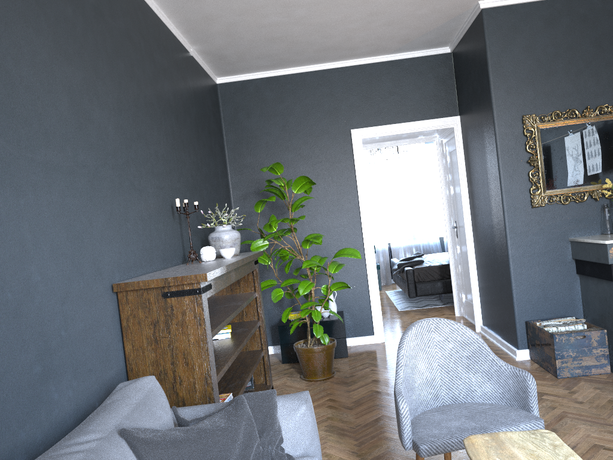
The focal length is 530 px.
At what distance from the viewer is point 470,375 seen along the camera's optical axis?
254 centimetres

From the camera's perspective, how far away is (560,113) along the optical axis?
4.36 metres

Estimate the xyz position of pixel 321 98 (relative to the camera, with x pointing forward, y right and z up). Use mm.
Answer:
(5630, 162, 1484)

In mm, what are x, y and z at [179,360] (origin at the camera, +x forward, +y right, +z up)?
(2527, -603, -582)

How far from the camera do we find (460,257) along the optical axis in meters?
6.36

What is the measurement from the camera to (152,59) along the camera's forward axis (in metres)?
3.56

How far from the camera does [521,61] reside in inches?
173

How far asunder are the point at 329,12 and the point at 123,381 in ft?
10.5

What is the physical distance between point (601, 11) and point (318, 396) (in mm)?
3878

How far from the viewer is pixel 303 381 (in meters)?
4.57

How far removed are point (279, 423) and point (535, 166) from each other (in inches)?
129

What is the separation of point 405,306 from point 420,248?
8.88 feet

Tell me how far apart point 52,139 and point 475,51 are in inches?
151

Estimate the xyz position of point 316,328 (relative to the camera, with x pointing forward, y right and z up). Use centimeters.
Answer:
(443, 8, -75)

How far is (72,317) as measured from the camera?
2131mm

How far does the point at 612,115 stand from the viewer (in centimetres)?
434

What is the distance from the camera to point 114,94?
9.27ft

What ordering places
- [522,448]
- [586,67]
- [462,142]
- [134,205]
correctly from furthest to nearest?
[462,142] → [586,67] → [134,205] → [522,448]

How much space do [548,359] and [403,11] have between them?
3009 mm

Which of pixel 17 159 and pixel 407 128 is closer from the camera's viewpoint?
pixel 17 159

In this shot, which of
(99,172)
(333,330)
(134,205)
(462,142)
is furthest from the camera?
(462,142)

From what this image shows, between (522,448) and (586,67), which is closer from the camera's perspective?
(522,448)

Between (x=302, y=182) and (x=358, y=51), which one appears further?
(x=358, y=51)
